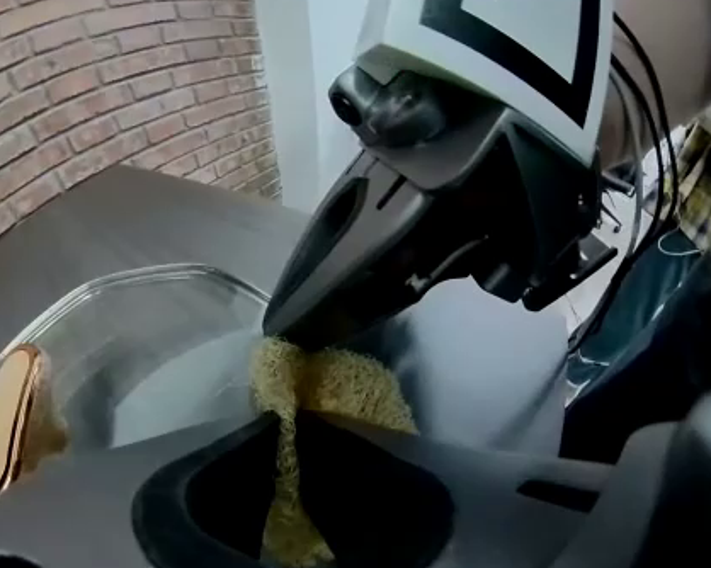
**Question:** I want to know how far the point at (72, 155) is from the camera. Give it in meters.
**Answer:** 0.29 meters.

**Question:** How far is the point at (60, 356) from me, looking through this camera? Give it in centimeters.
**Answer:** 11 centimeters.

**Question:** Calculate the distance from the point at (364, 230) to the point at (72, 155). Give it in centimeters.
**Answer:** 66 centimeters.

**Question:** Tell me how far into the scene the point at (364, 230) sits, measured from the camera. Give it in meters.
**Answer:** 0.09 meters.

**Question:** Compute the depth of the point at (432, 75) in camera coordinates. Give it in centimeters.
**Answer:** 7 centimeters.

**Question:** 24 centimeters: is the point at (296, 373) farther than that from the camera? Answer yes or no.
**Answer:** No.

